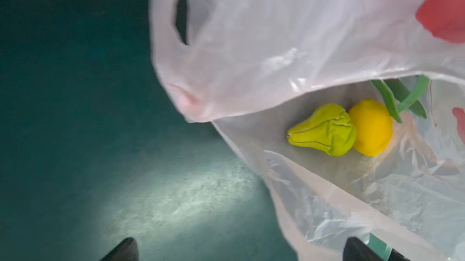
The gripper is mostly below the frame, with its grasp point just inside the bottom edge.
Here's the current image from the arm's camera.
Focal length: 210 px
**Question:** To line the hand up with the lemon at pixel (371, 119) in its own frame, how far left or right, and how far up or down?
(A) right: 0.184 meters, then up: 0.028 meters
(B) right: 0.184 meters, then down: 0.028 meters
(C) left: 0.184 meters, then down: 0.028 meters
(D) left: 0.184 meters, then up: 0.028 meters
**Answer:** (B)

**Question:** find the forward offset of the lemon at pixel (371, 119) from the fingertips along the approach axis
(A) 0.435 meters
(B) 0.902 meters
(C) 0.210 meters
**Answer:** (C)

